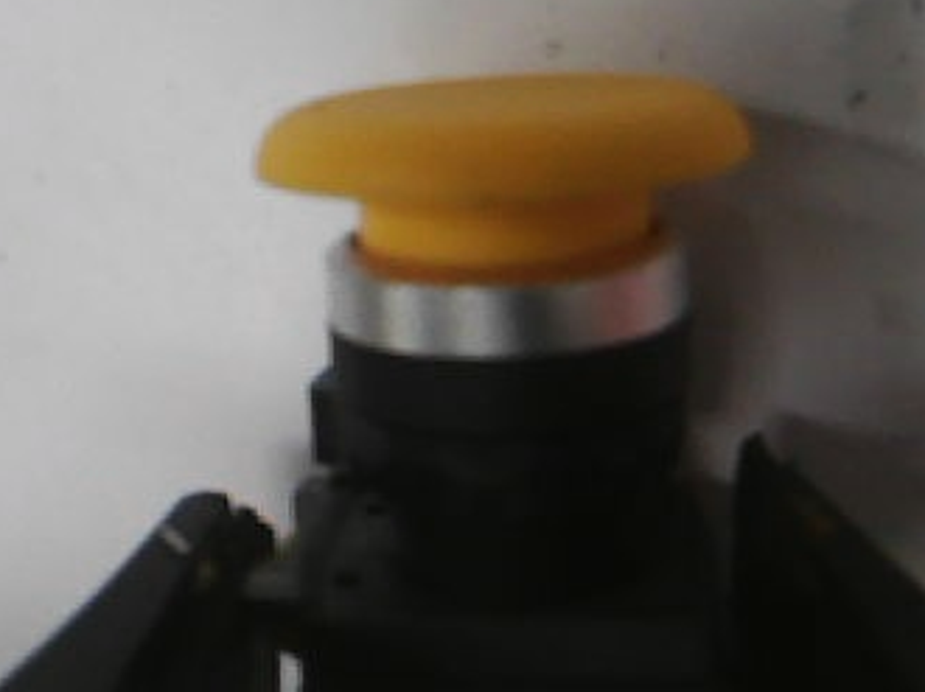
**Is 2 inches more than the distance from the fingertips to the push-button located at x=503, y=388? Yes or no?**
Yes.

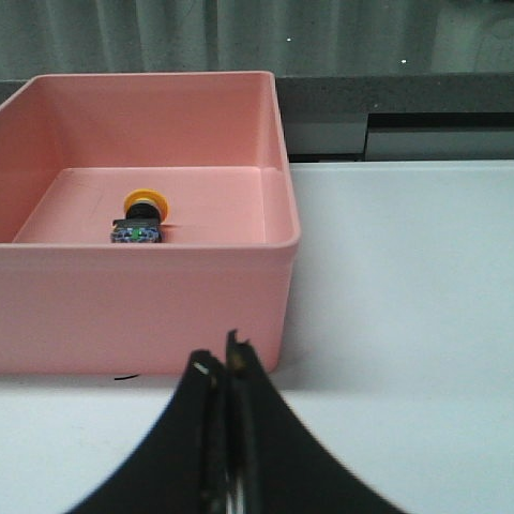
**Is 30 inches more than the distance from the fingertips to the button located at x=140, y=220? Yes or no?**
Yes.

